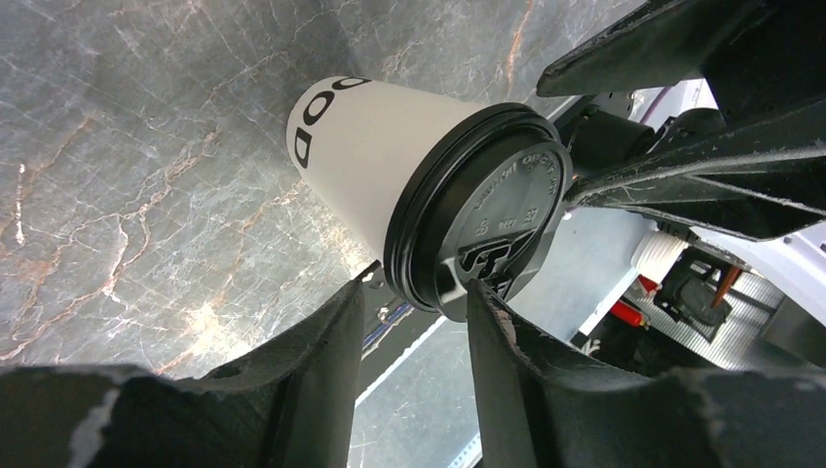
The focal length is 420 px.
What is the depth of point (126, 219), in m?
0.184
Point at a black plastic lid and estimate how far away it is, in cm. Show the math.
Location: (477, 204)
Edge pixels: (396, 292), (548, 123)
Span in pixels = sqrt((548 - 396)**2 + (292 - 123)**2) = 227 px
Actual span ~ 8.1 cm
Distance from the camera = focal length * actual span / span in pixels = 420 * 8.1 / 227 = 15.0 cm
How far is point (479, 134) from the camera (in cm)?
13.3
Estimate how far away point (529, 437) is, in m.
0.063
